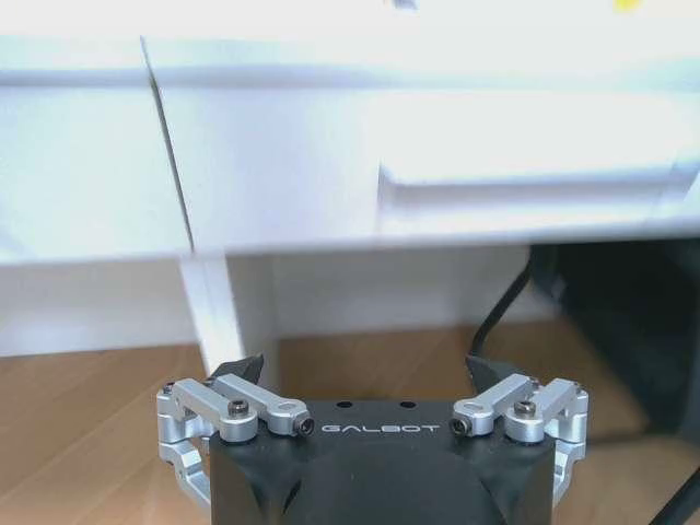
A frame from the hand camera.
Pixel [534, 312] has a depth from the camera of 109.7 centimeters.
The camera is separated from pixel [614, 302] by 53.5 centimeters.
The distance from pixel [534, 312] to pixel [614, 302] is 58.5 centimeters.
